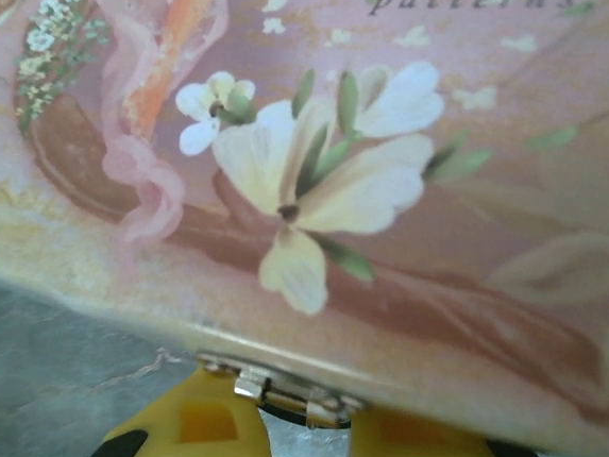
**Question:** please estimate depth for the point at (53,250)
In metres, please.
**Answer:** 0.064 meters

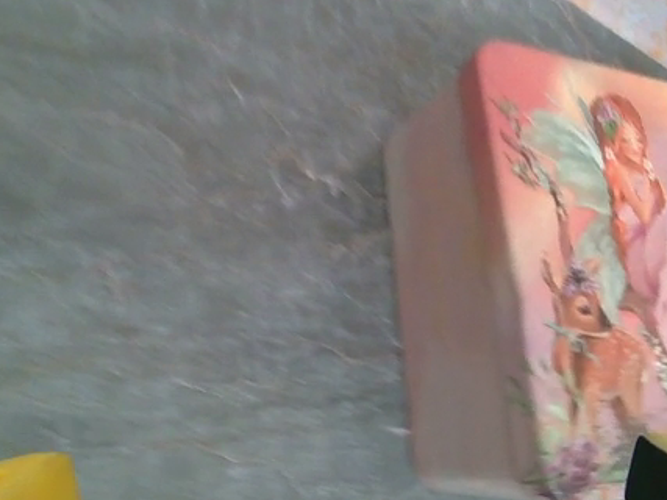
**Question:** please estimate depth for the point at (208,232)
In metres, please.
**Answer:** 0.263 meters

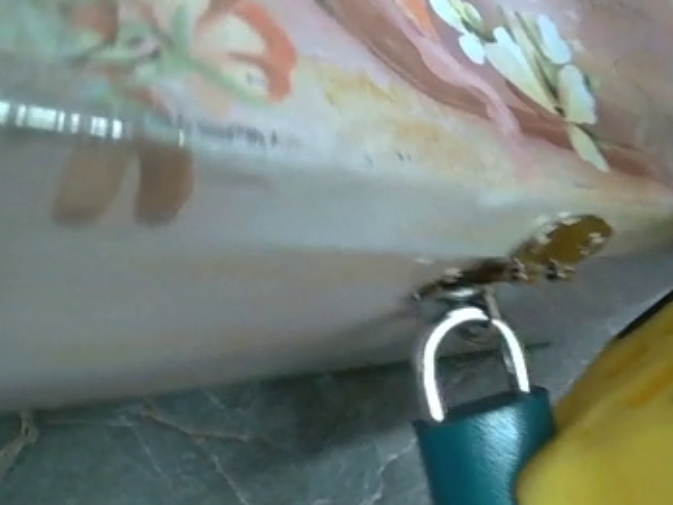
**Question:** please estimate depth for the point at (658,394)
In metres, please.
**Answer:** 0.113 meters

